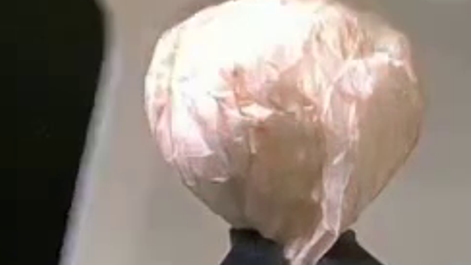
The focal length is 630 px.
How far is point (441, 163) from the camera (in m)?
0.178
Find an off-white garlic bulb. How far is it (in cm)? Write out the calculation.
Pixel: (282, 93)
Edges: (147, 110), (361, 209)
Size in pixels = √((361 − 147)² + (209 − 110)²) = 236 px
True size ≈ 4.0 cm
Depth = focal length × true size ÷ size in pixels = 630 × 4.0 ÷ 236 = 10.7 cm
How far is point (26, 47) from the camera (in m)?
0.188
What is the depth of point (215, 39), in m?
0.103
